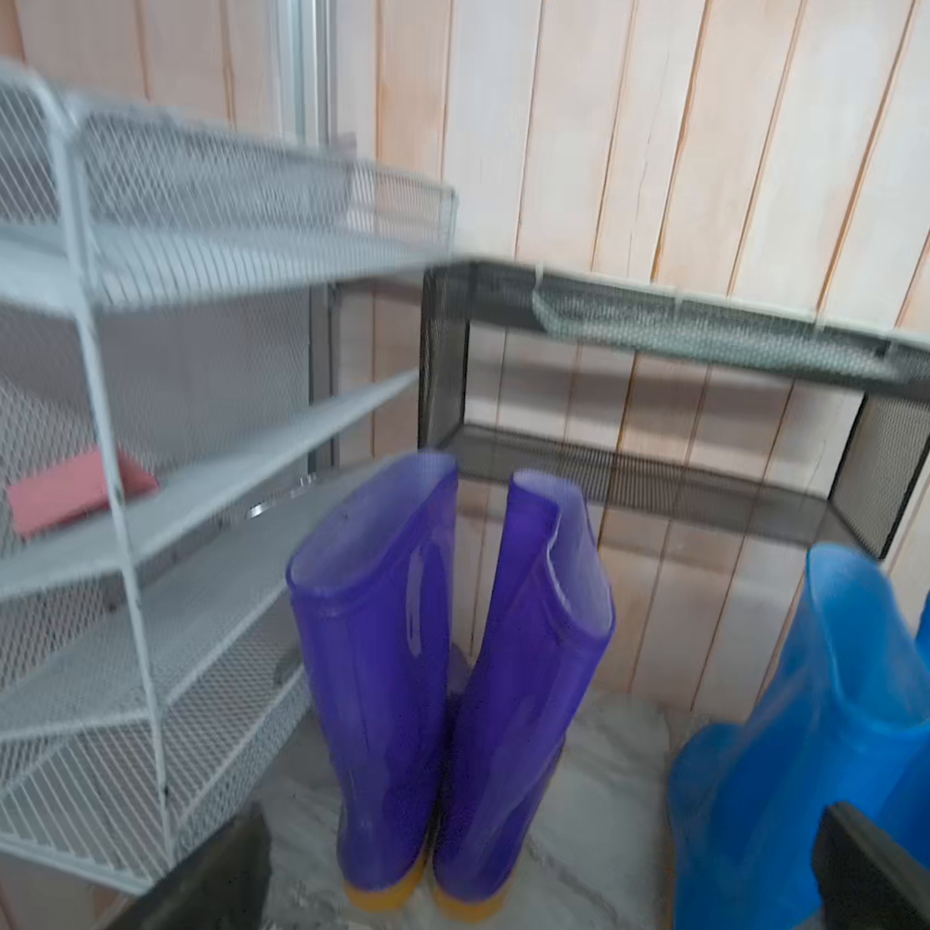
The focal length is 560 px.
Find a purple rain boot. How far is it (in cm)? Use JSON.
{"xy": [369, 570], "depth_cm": 26.5}
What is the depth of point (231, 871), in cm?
8.2
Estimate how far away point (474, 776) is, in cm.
33.7
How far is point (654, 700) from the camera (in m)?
0.62
